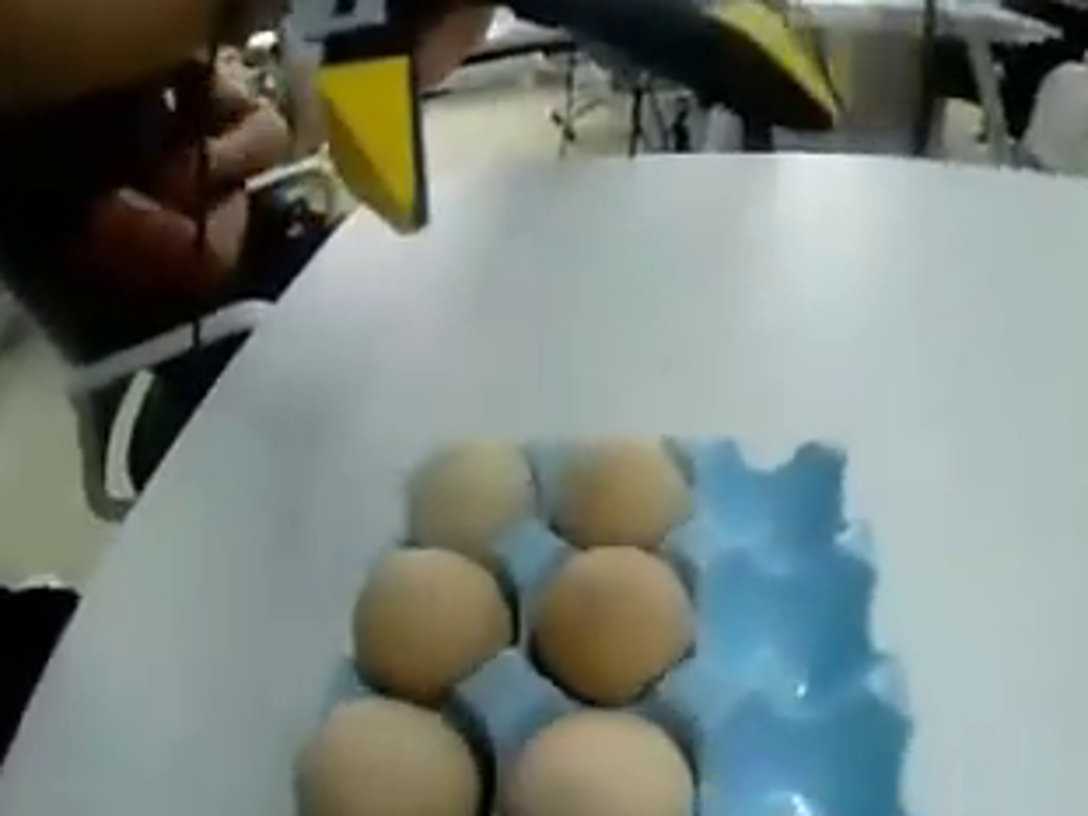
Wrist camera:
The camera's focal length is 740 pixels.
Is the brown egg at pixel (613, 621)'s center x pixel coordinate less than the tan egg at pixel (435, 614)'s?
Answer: no
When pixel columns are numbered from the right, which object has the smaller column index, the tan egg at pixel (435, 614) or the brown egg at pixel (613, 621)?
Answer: the brown egg
